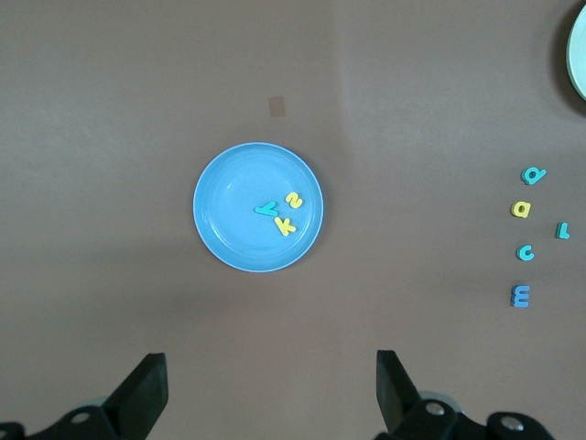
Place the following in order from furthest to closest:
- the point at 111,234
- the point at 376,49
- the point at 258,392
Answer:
1. the point at 258,392
2. the point at 111,234
3. the point at 376,49

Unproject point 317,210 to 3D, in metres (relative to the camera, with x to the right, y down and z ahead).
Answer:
(0.033, -0.021, 0.550)

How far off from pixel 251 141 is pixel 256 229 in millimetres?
137

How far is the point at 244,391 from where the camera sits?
1.985 feet

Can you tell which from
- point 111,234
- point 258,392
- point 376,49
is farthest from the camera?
point 258,392

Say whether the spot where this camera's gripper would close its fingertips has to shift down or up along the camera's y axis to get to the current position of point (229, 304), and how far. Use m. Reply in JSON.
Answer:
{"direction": "down", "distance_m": 0.071}

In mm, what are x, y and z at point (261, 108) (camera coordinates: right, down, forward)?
(-53, -177, 544)

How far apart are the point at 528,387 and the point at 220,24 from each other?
0.779 m

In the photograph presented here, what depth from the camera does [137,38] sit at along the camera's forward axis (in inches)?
20.82

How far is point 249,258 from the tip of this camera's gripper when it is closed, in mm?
406

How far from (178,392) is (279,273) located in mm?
274

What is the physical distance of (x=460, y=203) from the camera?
56.5 centimetres

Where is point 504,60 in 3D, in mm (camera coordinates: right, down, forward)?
(317, -250, 536)

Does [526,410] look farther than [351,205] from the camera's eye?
Yes

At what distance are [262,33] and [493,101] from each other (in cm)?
36.8

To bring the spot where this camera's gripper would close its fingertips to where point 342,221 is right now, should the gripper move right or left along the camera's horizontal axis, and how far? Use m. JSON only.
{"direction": "right", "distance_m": 0.085}

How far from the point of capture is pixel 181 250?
57.2 centimetres

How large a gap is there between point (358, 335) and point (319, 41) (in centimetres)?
46.9

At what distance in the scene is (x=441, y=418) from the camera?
0.099m

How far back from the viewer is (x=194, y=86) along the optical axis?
539mm

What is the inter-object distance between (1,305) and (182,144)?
406 mm

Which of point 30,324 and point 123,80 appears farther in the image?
point 30,324

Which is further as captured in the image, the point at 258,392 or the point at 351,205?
the point at 258,392

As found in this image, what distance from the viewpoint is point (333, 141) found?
1.808 ft

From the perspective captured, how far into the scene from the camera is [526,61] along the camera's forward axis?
53.6 cm

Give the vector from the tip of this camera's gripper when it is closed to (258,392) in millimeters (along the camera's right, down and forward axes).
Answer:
(-53, 227, 441)

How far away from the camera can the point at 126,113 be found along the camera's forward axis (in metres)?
0.543
